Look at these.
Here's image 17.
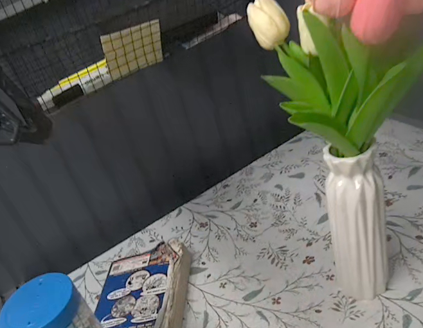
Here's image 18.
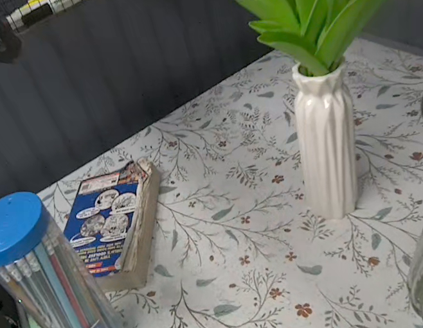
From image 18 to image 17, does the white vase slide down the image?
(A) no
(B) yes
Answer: B
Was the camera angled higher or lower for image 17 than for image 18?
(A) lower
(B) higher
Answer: B
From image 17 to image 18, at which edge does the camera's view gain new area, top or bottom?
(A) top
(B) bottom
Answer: B
